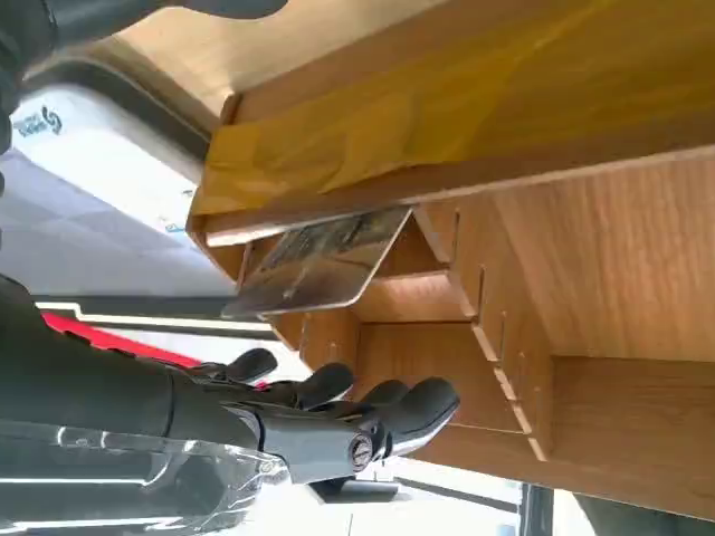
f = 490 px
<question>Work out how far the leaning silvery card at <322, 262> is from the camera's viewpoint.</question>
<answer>13.0 centimetres</answer>
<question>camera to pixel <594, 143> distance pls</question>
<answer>10.6 centimetres</answer>
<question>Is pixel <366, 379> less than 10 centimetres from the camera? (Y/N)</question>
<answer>N</answer>
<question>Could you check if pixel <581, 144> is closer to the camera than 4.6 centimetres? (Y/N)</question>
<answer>N</answer>
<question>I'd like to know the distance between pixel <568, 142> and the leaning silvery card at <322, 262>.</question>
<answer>6.5 centimetres</answer>
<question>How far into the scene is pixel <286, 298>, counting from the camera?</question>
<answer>12.5 centimetres</answer>
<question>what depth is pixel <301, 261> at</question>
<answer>13.8 centimetres</answer>
